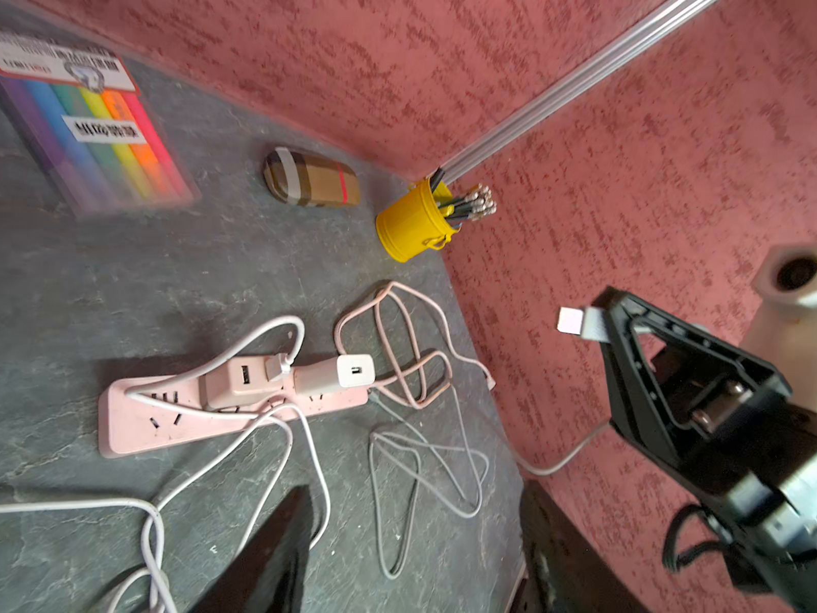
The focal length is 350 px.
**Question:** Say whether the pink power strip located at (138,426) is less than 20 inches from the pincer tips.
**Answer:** Yes.

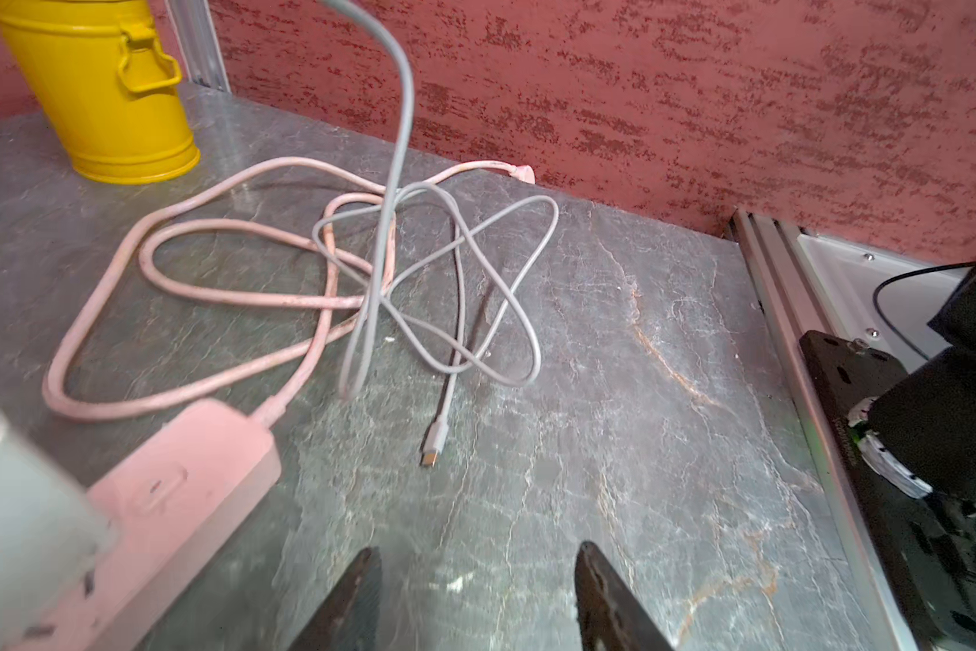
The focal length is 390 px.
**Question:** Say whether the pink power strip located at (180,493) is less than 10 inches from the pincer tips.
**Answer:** Yes.

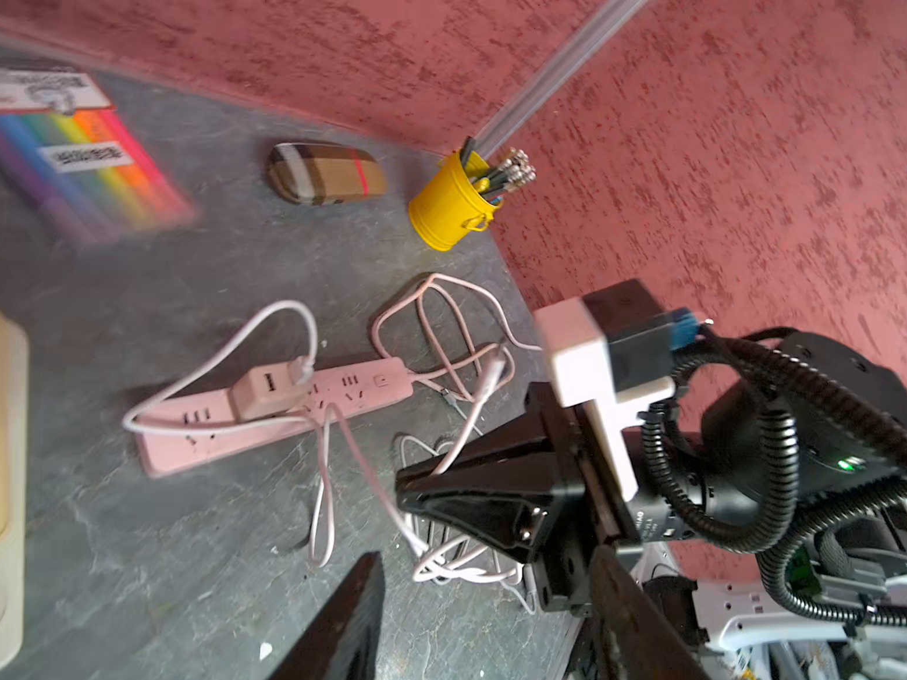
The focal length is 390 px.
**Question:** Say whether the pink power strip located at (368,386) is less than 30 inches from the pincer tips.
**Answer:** Yes.

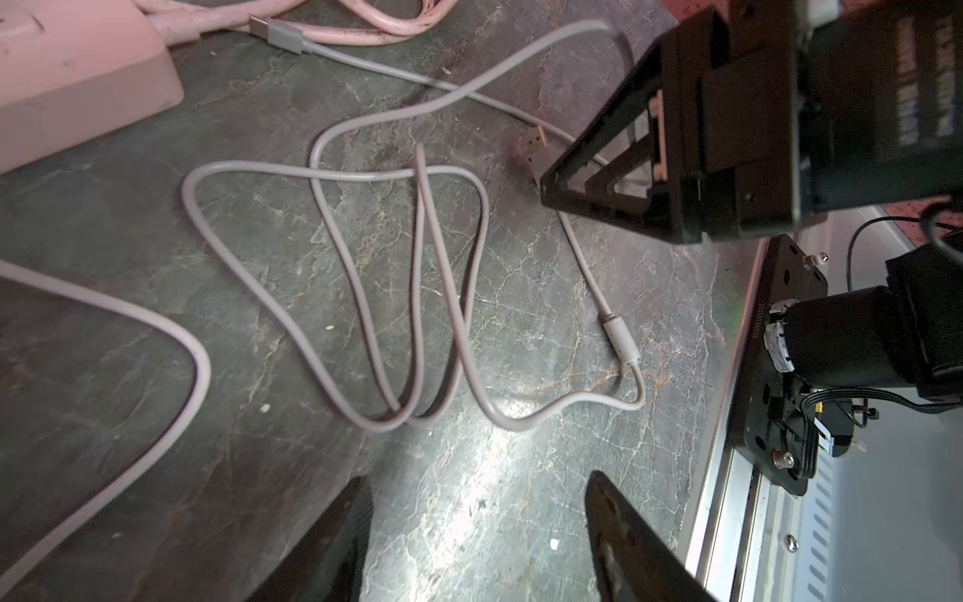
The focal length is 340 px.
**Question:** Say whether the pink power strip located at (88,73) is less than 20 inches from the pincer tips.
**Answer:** Yes.

